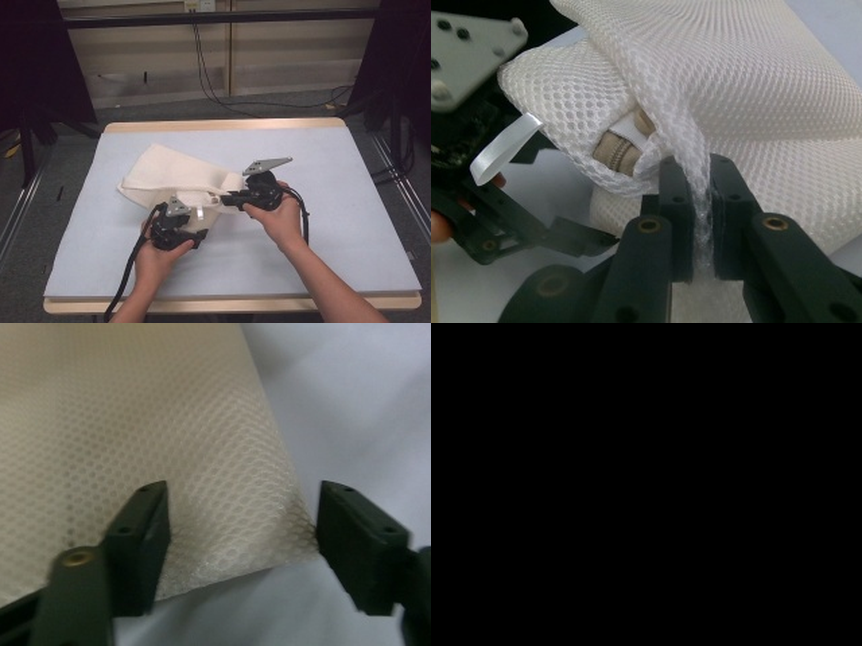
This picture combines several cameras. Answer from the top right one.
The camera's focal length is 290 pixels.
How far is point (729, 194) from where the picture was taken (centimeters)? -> The depth of point (729, 194) is 7.9cm.
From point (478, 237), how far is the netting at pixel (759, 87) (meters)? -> The distance from point (478, 237) to the netting at pixel (759, 87) is 0.166m.
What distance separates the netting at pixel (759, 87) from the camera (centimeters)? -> The camera is separated from the netting at pixel (759, 87) by 14.7cm.
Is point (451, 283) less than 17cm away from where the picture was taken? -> No.
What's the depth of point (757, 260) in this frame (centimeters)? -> The distance between the lens and point (757, 260) is 6.4cm.
